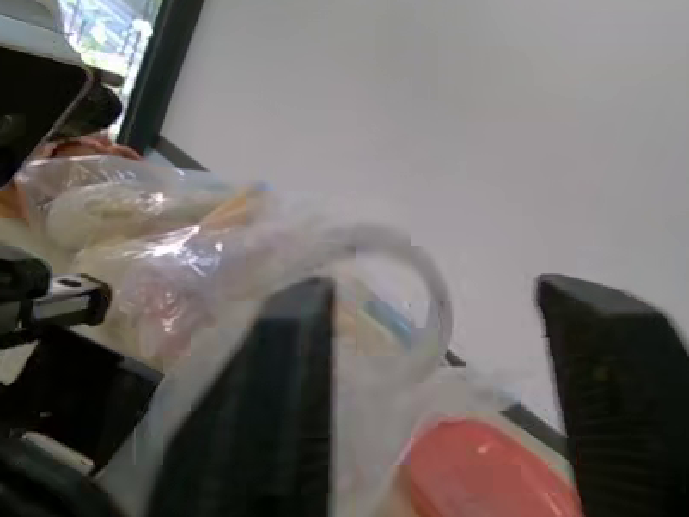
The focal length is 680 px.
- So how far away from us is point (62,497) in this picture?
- 11.1 cm.
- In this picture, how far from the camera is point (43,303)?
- 17.1 cm.
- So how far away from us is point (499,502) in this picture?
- 45.6 cm.
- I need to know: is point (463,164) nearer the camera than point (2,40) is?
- No.
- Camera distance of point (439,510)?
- 42.1 cm.
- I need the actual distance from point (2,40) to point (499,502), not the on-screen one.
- 42.5 cm.
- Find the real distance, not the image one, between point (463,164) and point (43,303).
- 56.2 cm.
